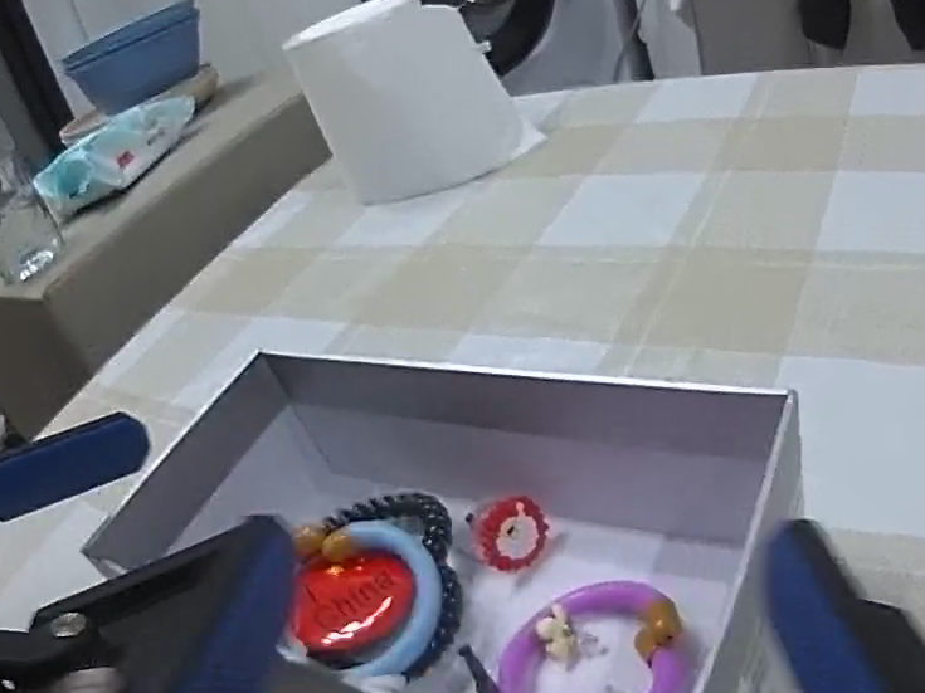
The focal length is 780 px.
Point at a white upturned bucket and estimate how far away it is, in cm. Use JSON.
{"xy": [407, 111], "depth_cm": 46.7}
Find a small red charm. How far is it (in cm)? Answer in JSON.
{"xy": [510, 535], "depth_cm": 22.7}
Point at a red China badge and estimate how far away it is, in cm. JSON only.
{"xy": [353, 601], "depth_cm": 20.6}
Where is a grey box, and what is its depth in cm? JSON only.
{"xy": [646, 394], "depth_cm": 19.2}
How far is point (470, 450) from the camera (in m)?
0.241
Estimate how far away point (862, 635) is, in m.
0.080
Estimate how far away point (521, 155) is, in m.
0.499
